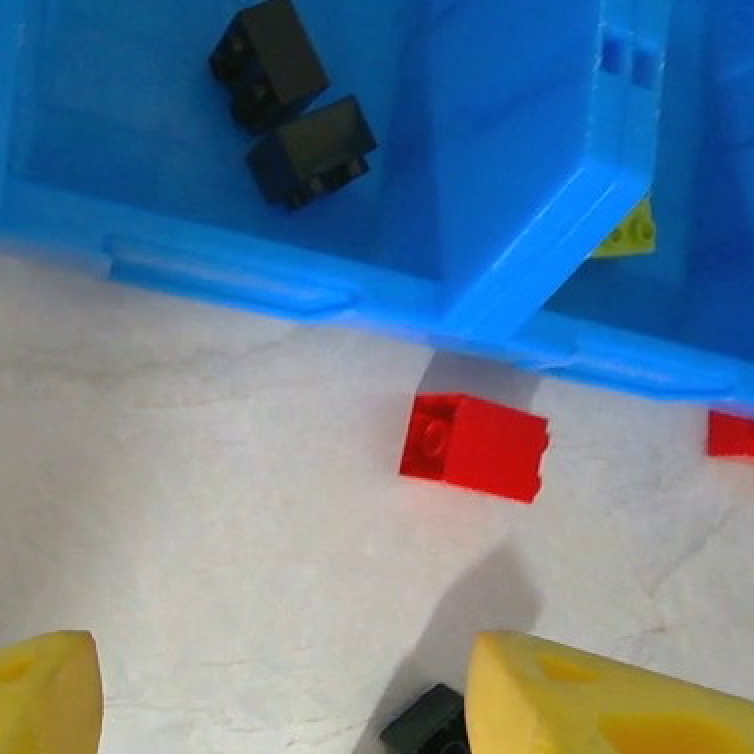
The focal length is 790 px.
**In the camera image, which side of the gripper is the red brick at (x=473, y=447) on: left or right?**
right

**In the wrist camera image, which vertical direction is the red brick at (x=473, y=447) from the black brick at (x=433, y=747)? Reply with down or up.**
up

**Without moving the gripper, would the black brick at (x=433, y=747) need to be moved left to get in line with it? Write 1 for yes and 0 for no.**
1

**Would the gripper's fingertips be past the red brick at (x=473, y=447) after a 40 cm push forward? Write 1 for yes and 0 for no.**
1

